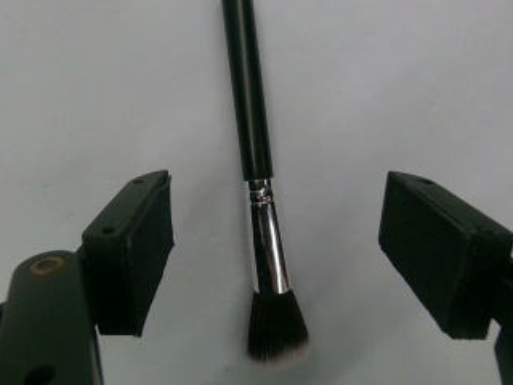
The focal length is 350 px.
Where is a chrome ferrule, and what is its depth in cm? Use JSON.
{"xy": [271, 283], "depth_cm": 14.1}
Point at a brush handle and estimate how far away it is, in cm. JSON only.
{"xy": [250, 141], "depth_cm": 13.5}
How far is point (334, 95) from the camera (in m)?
0.145
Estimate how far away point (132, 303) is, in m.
0.072
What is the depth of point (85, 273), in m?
0.070
